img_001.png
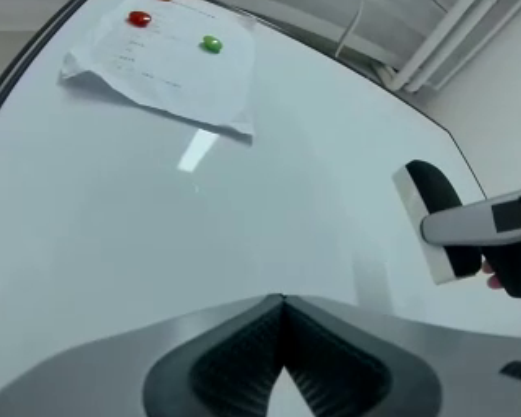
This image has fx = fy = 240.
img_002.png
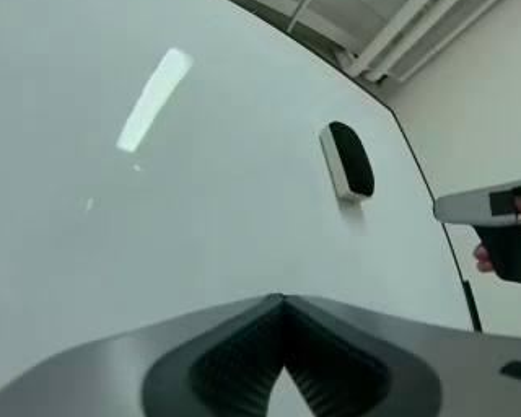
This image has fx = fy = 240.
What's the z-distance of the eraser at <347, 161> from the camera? Roughly 308 mm.
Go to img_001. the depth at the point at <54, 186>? Roughly 148 mm.
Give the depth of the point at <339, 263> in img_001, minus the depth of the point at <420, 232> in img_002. -207 mm.
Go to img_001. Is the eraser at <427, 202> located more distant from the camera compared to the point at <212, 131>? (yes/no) No.
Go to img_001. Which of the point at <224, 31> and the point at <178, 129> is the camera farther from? The point at <224, 31>.
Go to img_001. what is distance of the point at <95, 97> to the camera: Roughly 188 mm.
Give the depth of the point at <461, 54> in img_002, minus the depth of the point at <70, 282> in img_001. 961 mm.
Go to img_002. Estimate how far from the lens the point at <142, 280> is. Roughly 144 mm.
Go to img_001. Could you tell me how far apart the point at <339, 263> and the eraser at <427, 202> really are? Roughly 101 mm.
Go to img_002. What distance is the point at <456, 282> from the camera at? Roughly 476 mm.
